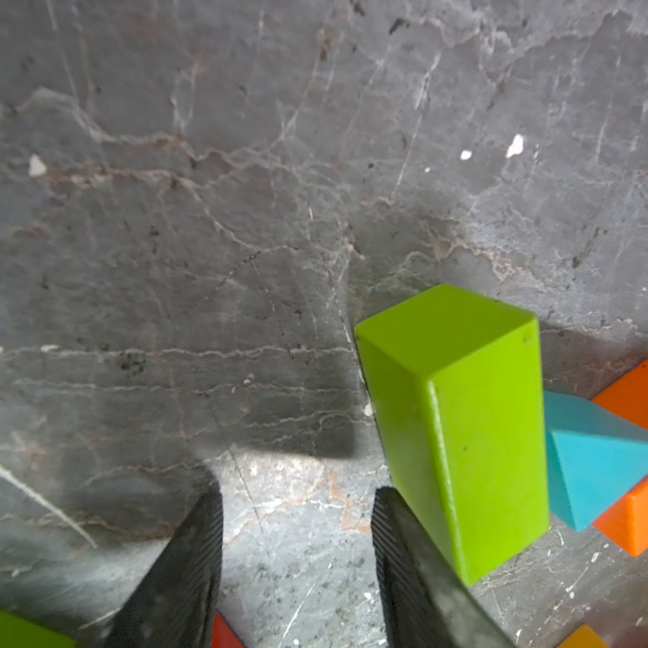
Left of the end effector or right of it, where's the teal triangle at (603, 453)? I'm going with right.
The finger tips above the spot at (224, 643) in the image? Yes.
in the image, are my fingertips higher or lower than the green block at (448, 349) In the image, the fingertips appear lower than the green block at (448, 349).
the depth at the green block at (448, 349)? 7.1 centimeters.
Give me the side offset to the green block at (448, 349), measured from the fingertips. 2.9 centimeters to the right, roughly.
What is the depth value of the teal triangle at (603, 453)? I'd estimate 9.0 centimeters.
